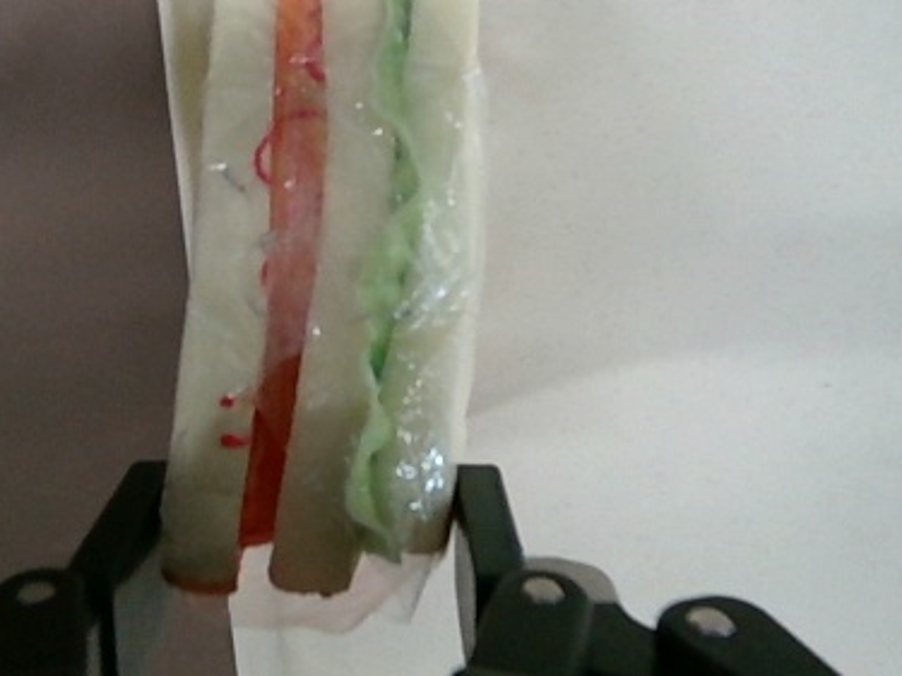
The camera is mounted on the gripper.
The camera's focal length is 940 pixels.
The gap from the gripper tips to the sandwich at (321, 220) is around 55 mm.
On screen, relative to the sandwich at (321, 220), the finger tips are lower.
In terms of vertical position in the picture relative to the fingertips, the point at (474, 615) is further down.
